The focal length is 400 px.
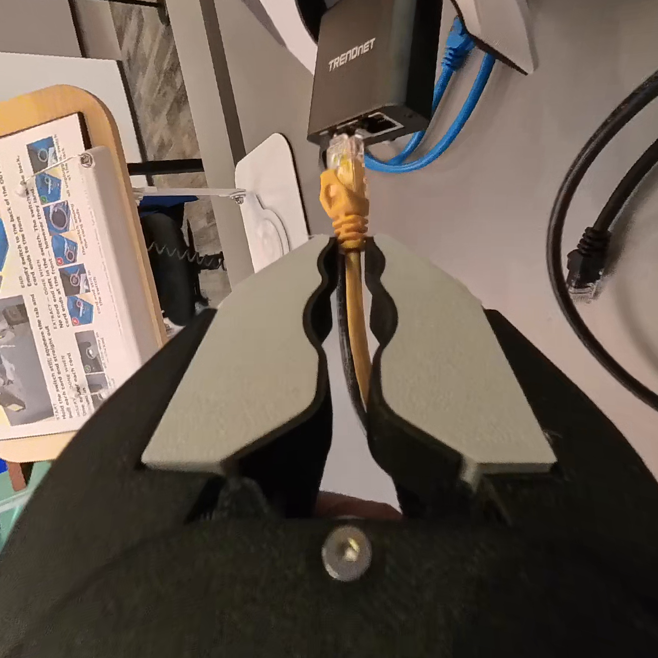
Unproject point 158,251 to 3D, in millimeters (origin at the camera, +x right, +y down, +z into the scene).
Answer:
(-669, -320, 1608)

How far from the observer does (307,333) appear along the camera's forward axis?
88 mm

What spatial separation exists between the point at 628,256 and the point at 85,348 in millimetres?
431

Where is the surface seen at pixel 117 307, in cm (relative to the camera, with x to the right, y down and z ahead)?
(-18.0, -2.2, 35.8)

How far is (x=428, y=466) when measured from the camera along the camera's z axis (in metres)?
0.069

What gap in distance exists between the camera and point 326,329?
109mm

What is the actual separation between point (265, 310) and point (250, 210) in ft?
1.471

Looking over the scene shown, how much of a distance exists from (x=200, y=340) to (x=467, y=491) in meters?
0.058

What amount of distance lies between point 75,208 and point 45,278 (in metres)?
0.077

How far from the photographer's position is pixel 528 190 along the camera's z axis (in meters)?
0.201

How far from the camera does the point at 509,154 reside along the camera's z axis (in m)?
0.203

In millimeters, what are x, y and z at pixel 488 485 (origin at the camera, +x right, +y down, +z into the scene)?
(24, 23, 63)

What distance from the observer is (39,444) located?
44.3 centimetres

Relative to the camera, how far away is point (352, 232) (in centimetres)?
12.7

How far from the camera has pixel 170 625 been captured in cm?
4.9

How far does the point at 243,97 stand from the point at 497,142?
35.5cm

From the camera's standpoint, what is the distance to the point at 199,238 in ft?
10.792
